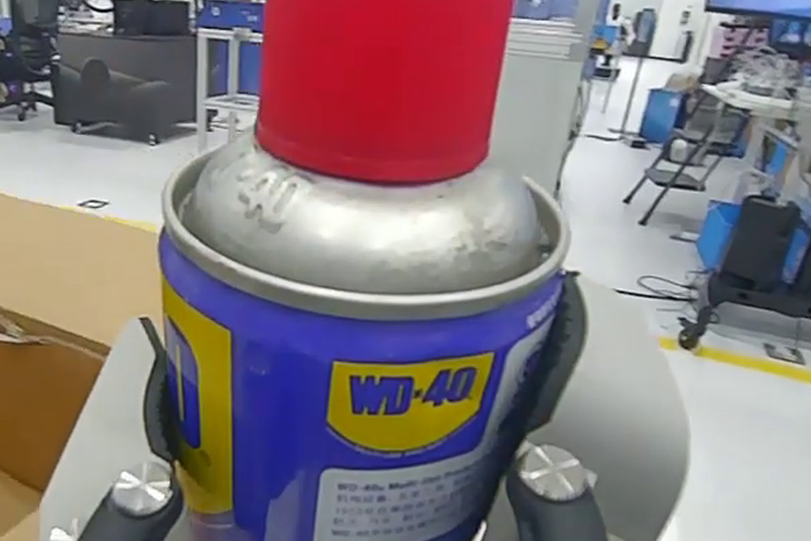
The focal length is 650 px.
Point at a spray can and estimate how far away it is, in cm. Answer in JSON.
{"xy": [359, 283], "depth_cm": 8.2}
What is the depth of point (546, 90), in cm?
307.0
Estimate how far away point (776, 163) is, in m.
2.771
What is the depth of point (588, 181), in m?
3.996
